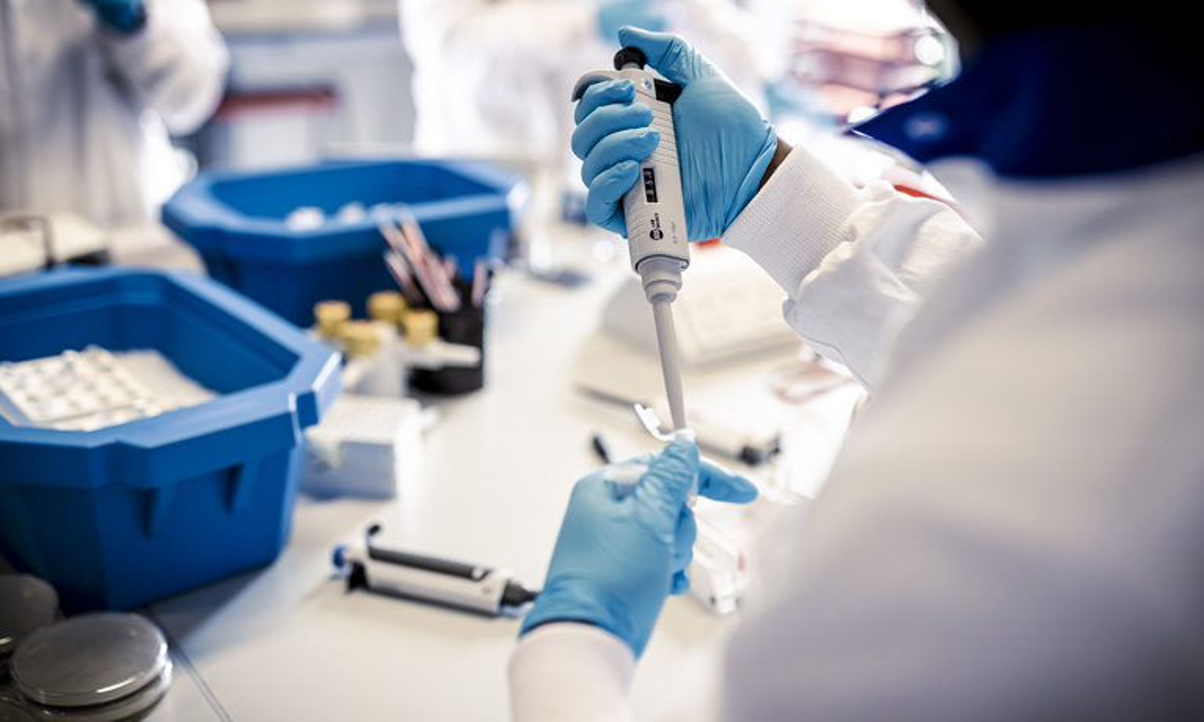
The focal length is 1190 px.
Estimate the camera's range to the white coat cuff at (795,218). (in inches) Answer: About 32.1 in.
From the camera, how far is the blue glove holding tube at (630,545) in inches? Answer: About 25.5 in.
The pipette shaft at (669,360) closer than 13 in to the lens? (yes/no) Answer: No.
Can you estimate how far the blue glove holding tube at (630,545) is from the black round lid at (90,660) in inches? Answer: About 13.7 in.
Give me the range from the camera to the black round lid at (90,660). (in inches) Answer: About 28.7 in.
What's the spatial distance between the white coat cuff at (795,218) and the pipette shaft at (669,360) in inches? Answer: About 6.0 in.
depth of the surface at (168,554)
(in inches) Answer: About 31.9 in.
I'm wondering how far the surface at (988,270) is from the surface at (168,554). (in inches) Answer: About 22.5 in.
